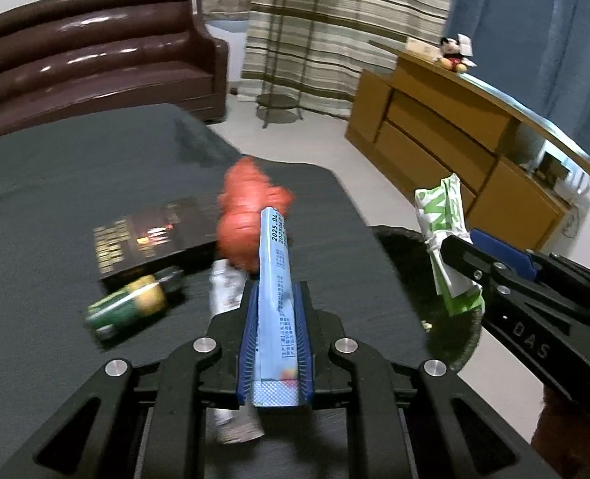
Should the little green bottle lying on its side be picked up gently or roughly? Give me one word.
Gently
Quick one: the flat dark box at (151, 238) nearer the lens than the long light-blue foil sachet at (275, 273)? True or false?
False.
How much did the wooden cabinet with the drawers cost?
I can't tell its price from the photo.
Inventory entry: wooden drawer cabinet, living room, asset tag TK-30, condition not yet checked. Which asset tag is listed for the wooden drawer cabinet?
Asset tag TK-30
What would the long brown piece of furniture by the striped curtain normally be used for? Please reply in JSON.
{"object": "sofa", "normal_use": "sitting"}
